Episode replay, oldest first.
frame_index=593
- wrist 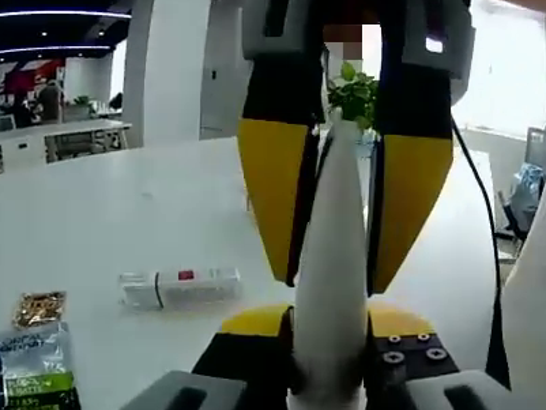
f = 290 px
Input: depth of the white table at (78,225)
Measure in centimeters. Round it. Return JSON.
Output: {"value_cm": 40}
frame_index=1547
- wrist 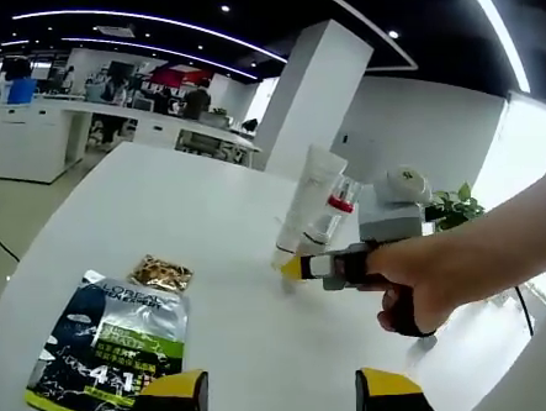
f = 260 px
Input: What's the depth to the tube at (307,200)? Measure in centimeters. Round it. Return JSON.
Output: {"value_cm": 37}
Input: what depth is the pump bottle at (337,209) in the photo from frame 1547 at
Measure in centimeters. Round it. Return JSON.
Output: {"value_cm": 37}
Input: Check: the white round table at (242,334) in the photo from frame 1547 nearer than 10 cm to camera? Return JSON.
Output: {"value": false}
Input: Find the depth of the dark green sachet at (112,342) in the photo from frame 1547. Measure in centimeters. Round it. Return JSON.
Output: {"value_cm": 16}
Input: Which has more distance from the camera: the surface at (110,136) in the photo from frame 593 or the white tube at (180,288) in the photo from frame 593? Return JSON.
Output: {"value": "surface at (110,136) in the photo from frame 593"}
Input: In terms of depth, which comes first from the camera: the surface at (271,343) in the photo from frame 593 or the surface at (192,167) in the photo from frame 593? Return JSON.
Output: {"value": "surface at (271,343) in the photo from frame 593"}
